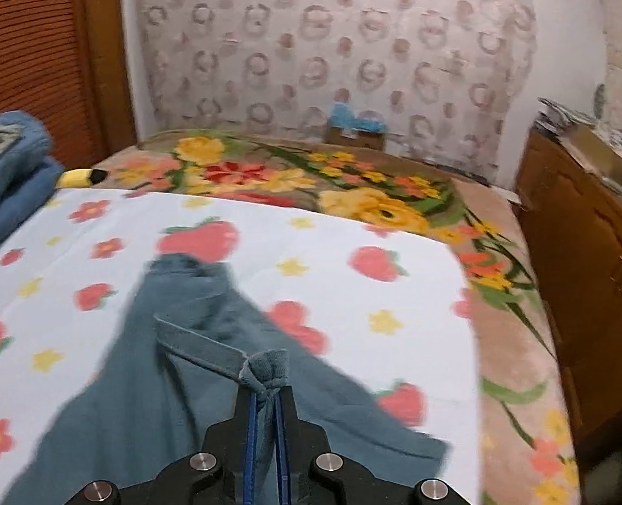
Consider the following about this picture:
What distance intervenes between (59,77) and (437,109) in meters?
1.80

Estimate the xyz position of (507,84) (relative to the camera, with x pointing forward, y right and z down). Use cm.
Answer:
(158.9, 112.2, -99.0)

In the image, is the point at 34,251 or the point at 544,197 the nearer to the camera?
the point at 34,251

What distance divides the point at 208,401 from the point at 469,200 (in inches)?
48.08

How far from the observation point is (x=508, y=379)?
1.637ft

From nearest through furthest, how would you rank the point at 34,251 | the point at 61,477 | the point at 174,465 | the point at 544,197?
the point at 174,465 → the point at 61,477 → the point at 34,251 → the point at 544,197

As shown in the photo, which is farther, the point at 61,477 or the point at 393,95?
the point at 393,95

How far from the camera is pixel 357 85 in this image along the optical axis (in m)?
1.84

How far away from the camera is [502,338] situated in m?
0.58

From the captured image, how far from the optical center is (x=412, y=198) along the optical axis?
1.09 m

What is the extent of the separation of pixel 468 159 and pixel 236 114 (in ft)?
4.62

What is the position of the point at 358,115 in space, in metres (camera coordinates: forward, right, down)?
(1.932, 0.291, -0.803)

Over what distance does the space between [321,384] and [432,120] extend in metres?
1.97

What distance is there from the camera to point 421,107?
1811mm

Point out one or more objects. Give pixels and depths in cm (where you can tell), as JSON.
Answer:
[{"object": "pants", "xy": [134, 431], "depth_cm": 14.4}, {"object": "waistband", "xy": [267, 369]}, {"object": "wooden cabinet", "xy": [608, 276]}, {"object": "floral blanket", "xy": [376, 193], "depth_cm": 107.6}, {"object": "sheet", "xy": [175, 229]}]

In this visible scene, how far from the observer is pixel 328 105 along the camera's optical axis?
193.8 centimetres

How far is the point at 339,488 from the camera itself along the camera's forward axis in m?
0.07

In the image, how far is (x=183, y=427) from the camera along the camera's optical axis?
5.76 inches
